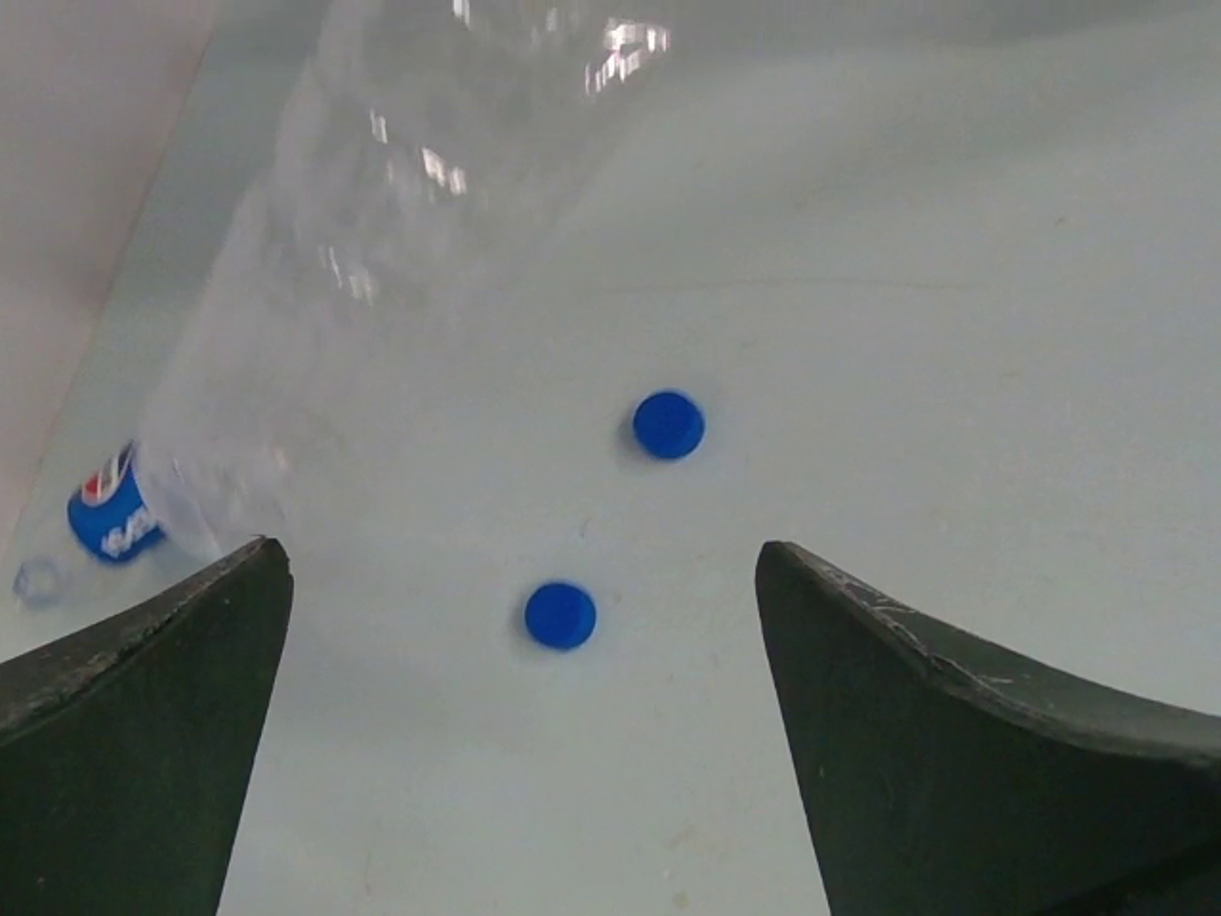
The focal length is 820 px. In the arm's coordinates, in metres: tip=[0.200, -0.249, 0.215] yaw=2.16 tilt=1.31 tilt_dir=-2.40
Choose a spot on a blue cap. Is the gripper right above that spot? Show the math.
Blue cap: at (559, 615)
Spot straight below the gripper: (780, 679)
Error right in the picture: about -0.089 m
Error up in the picture: about 0.032 m
Picture right, in the arm's axes = (cos(yaw), sin(yaw)) = (cos(2.16), sin(2.16)) = (-0.556, 0.831)
Picture up, in the arm's axes = (-sin(yaw), cos(yaw)) = (-0.831, -0.556)
Move = error right * picture right + error up * picture up = -0.089 * (-0.556, 0.831) + 0.032 * (-0.831, -0.556) = (0.023, -0.092) m
Goal = tip + move = (0.200, -0.249) + (0.023, -0.092) = (0.223, -0.341) m
Distance to move = sqrt(0.023^2 + (-0.092)^2) = 0.095 m
Lined up (within 0.02 m)? 0.095 >= 0.02, so no
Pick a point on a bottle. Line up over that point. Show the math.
Bottle: at (458, 104)
Spot straight below the gripper: (780, 679)
Error right in the picture: about -0.155 m
Error up in the picture: about 0.360 m
Picture right, in the arm's axes = (cos(yaw), sin(yaw)) = (cos(2.16), sin(2.16)) = (-0.556, 0.831)
Picture up, in the arm's axes = (-sin(yaw), cos(yaw)) = (-0.831, -0.556)
Move = error right * picture right + error up * picture up = -0.155 * (-0.556, 0.831) + 0.360 * (-0.831, -0.556) = (-0.213, -0.329) m
Goal = tip + move = (0.200, -0.249) + (-0.213, -0.329) = (-0.013, -0.578) m
Distance to move = sqrt((-0.213)^2 + (-0.329)^2) = 0.392 m
Lined up before the move (within 0.02 m)? 0.392 >= 0.02, so no
